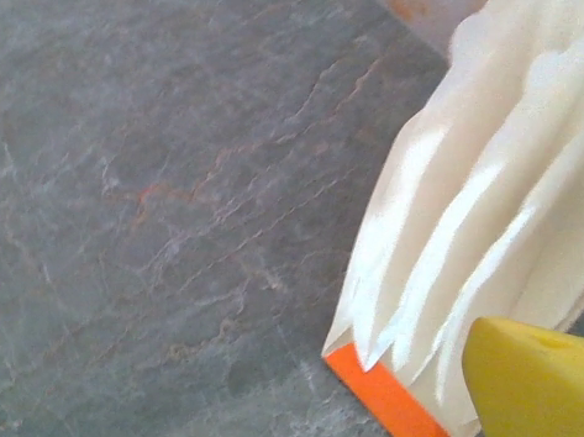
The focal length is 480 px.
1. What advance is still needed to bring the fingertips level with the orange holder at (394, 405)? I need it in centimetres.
5.1cm
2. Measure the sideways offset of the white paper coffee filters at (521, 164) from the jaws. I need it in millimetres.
86mm right
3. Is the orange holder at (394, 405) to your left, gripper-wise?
no
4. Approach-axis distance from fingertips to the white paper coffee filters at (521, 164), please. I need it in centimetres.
5.6cm
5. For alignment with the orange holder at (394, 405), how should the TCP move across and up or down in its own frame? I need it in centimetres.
6.3cm right and 8.7cm down
